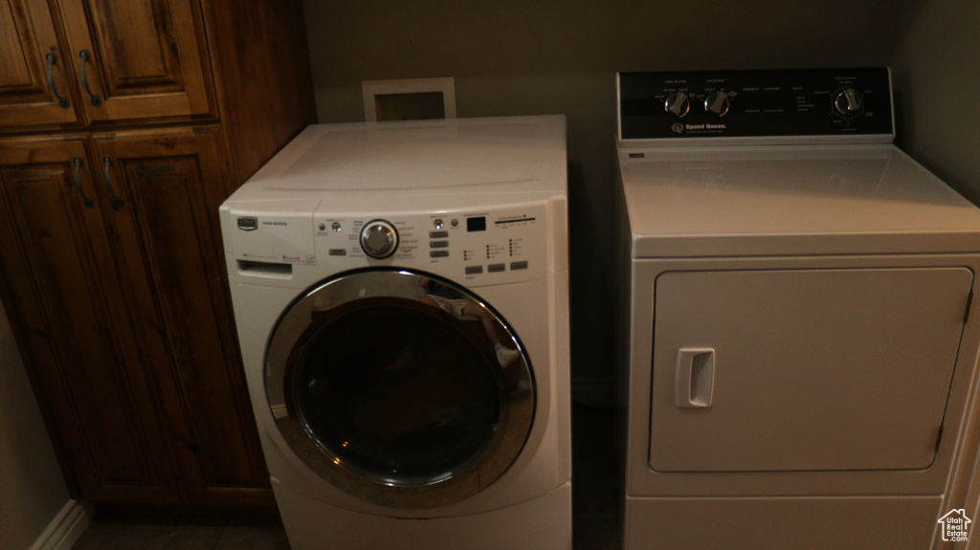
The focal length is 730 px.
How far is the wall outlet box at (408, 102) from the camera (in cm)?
190.9
